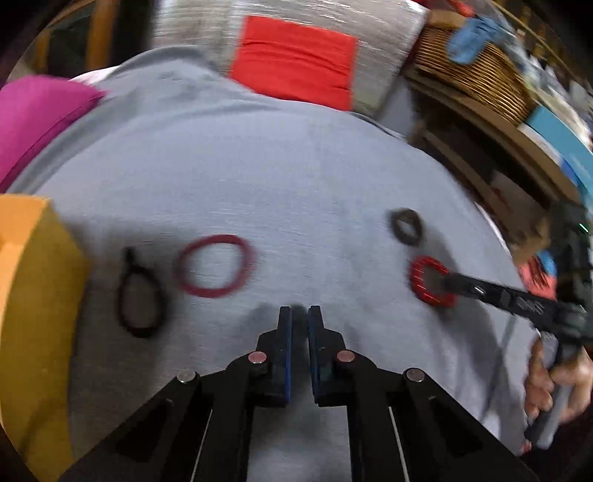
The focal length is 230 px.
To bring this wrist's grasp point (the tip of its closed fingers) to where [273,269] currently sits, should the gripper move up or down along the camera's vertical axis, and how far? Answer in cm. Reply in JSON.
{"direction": "up", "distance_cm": 2.5}

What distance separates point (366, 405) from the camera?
55 millimetres

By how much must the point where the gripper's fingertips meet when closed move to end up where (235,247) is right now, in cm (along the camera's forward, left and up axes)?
(2.4, 4.2, 4.0)

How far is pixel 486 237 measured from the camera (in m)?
0.322

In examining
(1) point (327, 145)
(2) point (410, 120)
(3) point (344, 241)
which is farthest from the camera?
(2) point (410, 120)

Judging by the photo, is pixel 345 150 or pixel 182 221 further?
pixel 345 150

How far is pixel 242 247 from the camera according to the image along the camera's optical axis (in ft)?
0.511

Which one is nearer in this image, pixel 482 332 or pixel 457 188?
pixel 482 332

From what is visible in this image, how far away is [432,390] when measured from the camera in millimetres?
55

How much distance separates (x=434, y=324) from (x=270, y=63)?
28.87 inches

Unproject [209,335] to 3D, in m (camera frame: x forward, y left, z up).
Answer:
(0.115, 0.049, -0.045)

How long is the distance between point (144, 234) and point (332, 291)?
14.1 centimetres

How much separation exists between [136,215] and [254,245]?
0.101 m

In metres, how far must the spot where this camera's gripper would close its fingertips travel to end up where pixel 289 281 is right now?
0.025

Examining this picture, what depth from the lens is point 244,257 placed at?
0.498ft

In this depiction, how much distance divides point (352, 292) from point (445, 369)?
0.334ft

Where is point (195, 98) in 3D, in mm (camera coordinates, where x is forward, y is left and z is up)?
(305, 180, 278)

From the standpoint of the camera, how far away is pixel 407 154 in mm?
434

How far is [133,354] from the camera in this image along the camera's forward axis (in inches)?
3.67

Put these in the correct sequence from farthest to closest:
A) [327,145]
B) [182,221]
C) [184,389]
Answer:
[327,145] > [182,221] > [184,389]

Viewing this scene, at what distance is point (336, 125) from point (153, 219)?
381 mm

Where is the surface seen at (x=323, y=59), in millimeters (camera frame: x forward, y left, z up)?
(525, -87, 624)

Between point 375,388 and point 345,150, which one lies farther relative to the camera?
point 345,150

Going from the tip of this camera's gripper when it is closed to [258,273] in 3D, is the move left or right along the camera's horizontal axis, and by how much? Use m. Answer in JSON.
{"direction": "left", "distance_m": 0.025}

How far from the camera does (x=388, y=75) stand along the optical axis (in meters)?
0.645

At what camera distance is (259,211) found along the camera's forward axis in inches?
7.07

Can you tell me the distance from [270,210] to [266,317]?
0.090m
